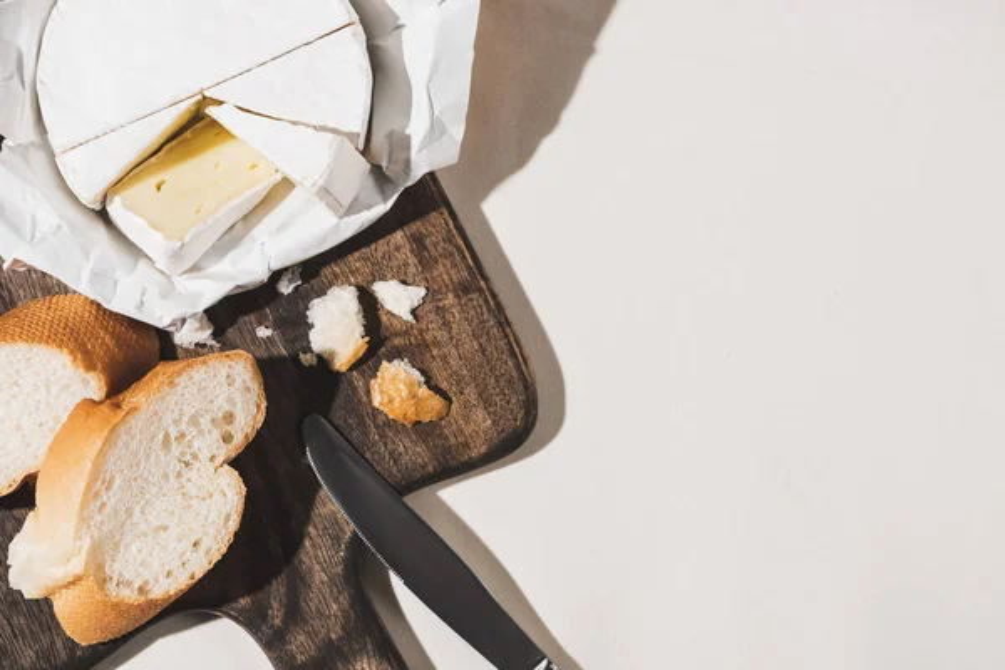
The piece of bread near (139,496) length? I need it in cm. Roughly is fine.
11 cm
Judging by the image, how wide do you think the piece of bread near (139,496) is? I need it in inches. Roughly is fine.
3 in
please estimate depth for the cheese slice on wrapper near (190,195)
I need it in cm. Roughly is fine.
47 cm
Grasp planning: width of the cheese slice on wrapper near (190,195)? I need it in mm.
35 mm
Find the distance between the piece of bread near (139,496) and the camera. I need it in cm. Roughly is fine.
48 cm
